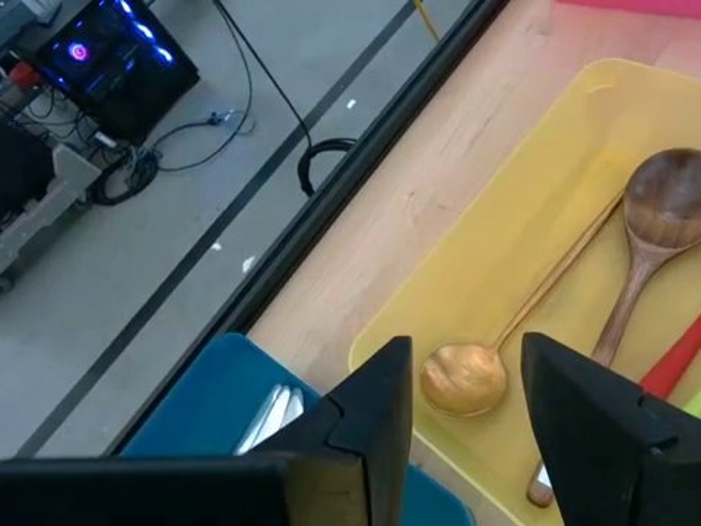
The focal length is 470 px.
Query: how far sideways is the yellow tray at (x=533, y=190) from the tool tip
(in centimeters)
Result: 6.7 centimeters right
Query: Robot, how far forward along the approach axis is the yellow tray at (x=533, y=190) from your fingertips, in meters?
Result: 0.224 meters
